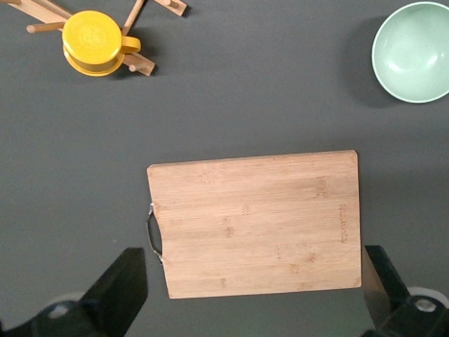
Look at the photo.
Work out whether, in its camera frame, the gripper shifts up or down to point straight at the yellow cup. Up
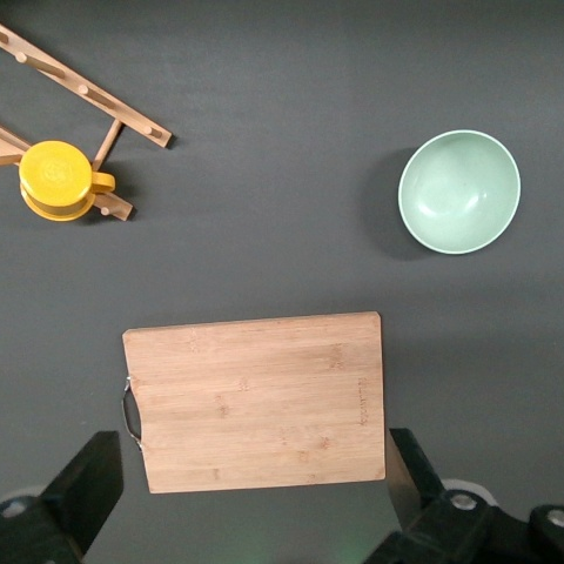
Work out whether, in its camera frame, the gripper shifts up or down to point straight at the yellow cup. Up
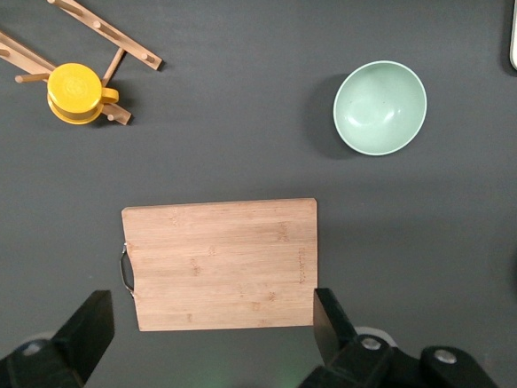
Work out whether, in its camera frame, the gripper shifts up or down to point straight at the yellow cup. Up
